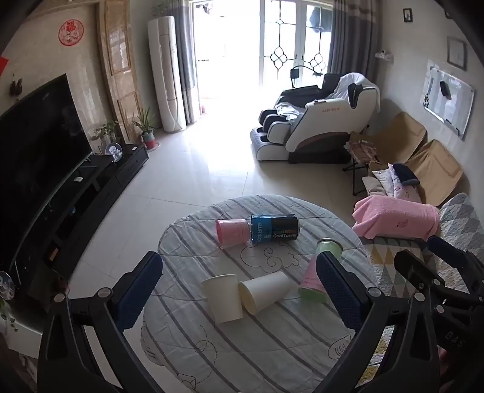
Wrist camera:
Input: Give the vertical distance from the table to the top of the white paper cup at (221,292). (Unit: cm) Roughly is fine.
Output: Its top is 7 centimetres up.
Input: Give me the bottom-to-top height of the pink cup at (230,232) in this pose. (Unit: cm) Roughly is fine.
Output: It stands 6 centimetres high.
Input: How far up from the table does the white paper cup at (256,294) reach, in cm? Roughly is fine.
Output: It stands 7 centimetres high.
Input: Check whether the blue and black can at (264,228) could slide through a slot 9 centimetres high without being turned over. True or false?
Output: true
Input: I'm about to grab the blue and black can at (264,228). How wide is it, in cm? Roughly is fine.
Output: roughly 6 centimetres
